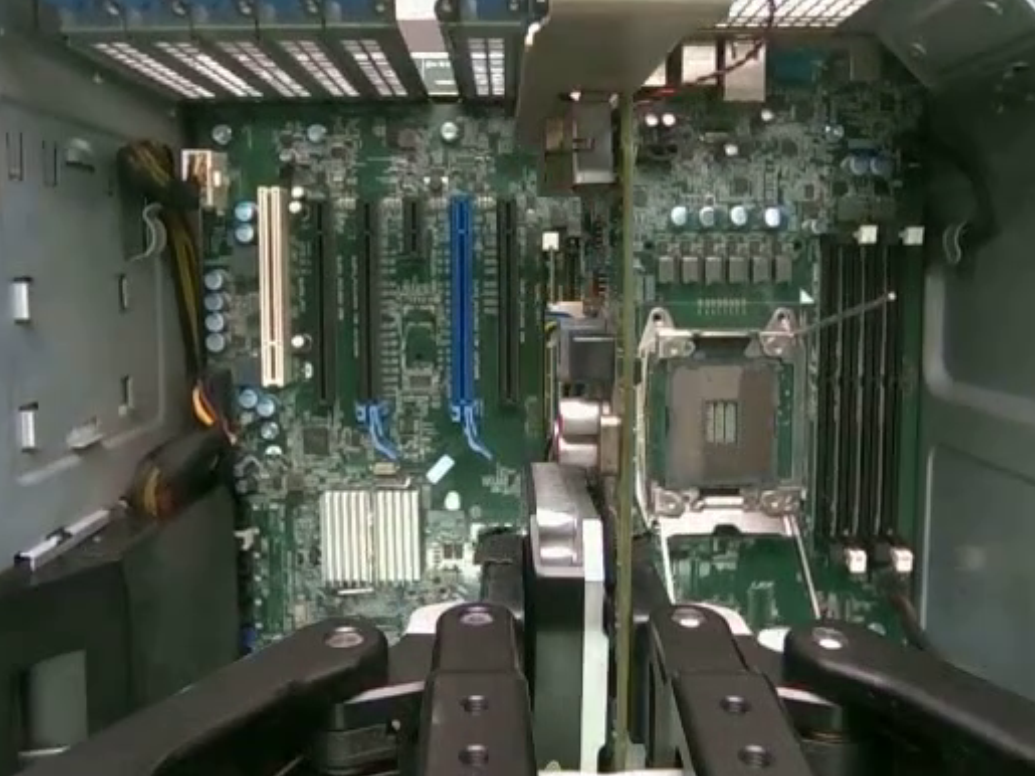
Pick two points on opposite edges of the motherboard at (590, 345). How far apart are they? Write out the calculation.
Actual span ≈ 31.3 cm
Opposite edges: (209, 360), (914, 333)
Span in the image = √((914 − 209)² + (360 − 333)²) = 706 px
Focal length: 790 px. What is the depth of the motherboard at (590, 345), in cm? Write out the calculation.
Distance = focal length × actual span / span in the image = 790 × 31.3 / 706 = 35.0 cm
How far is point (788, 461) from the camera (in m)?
0.353
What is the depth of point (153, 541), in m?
0.264
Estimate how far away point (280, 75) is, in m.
0.295
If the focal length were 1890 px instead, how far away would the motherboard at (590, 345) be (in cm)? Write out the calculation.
Distance = focal length × actual span / span in the image = 1890 × 31.3 / 706 = 83.8 cm
